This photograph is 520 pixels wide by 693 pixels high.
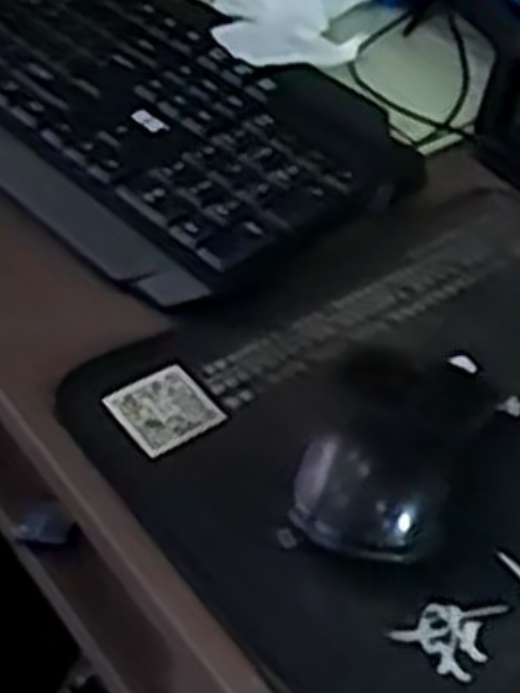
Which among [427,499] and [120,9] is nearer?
[427,499]

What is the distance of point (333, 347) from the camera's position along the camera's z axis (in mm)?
558

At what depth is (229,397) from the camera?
21.19 inches

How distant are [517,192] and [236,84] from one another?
149 millimetres

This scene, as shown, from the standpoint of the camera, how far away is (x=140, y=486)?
51.2 cm

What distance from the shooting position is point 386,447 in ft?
1.577

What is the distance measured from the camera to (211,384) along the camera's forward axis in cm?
53.7

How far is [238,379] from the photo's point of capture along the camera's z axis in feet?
1.774

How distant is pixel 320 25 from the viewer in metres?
0.722

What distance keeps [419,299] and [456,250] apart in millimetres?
35

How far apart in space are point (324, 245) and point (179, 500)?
0.141 meters

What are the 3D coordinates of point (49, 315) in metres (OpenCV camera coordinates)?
(-0.092, -0.014, 0.581)

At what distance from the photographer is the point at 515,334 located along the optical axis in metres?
0.568

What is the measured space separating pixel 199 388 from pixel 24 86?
0.214m

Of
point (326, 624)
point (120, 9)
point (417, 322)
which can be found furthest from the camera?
point (120, 9)

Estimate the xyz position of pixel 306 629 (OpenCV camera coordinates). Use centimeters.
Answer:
(1.5, 9.5, 46.4)

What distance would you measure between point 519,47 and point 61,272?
0.239m

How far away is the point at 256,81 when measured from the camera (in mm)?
663

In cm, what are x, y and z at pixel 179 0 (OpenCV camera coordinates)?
(-4.5, -19.4, 72.9)

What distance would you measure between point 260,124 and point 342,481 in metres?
0.220

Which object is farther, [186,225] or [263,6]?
[263,6]

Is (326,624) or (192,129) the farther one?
(192,129)

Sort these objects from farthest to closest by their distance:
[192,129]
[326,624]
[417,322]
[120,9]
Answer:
[120,9] > [192,129] > [417,322] > [326,624]
